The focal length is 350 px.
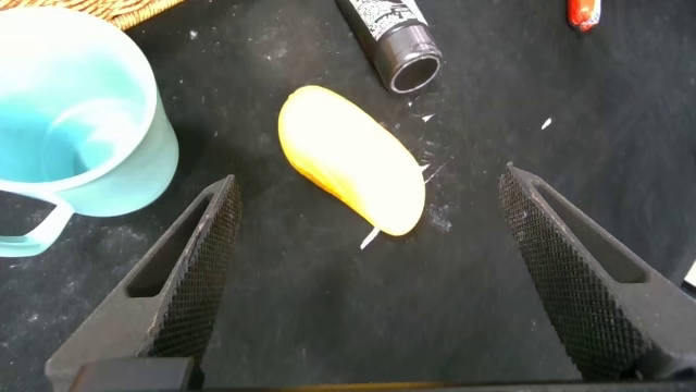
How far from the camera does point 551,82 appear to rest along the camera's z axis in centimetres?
34.8

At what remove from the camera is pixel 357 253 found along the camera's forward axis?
0.834 feet

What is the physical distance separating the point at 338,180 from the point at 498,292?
16.2 cm

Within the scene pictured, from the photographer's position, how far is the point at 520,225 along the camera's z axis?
0.105m

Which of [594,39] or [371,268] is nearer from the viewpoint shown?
[371,268]

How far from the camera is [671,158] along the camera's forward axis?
1.202 ft

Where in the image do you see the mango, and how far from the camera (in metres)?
(350, 158), 0.222 metres

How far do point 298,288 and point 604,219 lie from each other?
0.290m

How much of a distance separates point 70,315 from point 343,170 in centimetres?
18.0

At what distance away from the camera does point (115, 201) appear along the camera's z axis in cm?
17.8

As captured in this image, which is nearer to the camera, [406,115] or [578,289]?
[578,289]

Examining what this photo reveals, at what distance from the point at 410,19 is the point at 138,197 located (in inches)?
8.78

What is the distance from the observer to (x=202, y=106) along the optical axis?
0.250m

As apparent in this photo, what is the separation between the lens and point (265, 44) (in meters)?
0.274

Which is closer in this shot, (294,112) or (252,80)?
(294,112)

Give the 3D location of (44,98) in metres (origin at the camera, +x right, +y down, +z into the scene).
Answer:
(-0.155, -0.050, 0.181)

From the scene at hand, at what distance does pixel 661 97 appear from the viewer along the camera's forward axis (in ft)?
1.264

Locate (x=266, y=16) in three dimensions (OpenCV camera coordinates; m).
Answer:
(-0.059, -0.142, 0.279)
